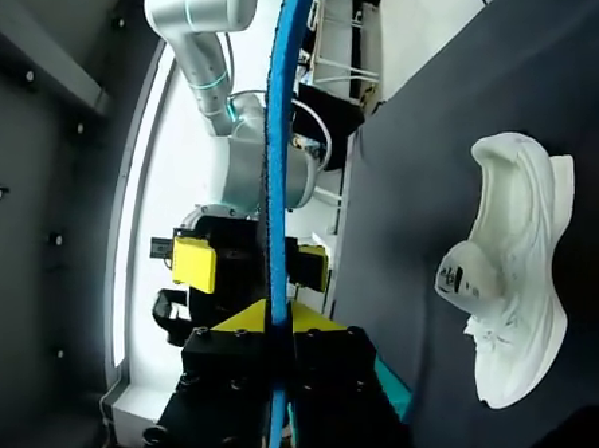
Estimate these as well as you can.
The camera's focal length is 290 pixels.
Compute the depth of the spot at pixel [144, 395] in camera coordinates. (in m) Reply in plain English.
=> In camera coordinates, the spot at pixel [144, 395] has a depth of 2.888 m.
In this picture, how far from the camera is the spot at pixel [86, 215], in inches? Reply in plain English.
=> In camera coordinates, the spot at pixel [86, 215] has a depth of 102.2 in.
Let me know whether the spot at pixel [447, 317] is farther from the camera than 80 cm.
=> No
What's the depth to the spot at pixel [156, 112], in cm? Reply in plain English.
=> The camera sees the spot at pixel [156, 112] at a depth of 284.8 cm.
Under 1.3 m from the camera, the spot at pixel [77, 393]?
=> No
